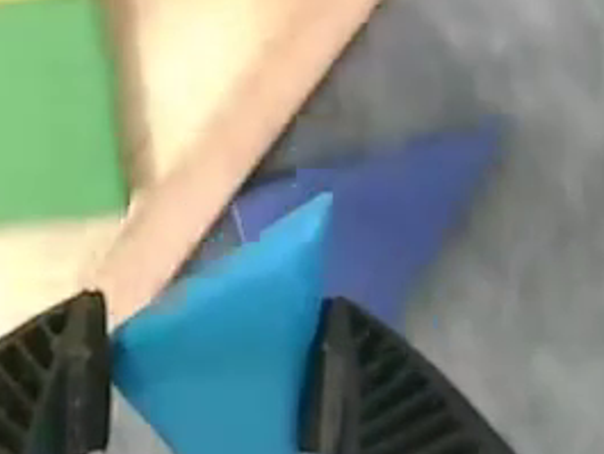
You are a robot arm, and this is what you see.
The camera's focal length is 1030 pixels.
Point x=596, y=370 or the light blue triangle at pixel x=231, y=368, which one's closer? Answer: light blue triangle at pixel x=231, y=368
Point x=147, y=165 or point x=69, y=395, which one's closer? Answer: point x=69, y=395
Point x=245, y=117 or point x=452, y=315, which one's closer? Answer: point x=245, y=117
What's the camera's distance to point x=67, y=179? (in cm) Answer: 16.5
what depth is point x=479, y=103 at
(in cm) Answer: 18.5
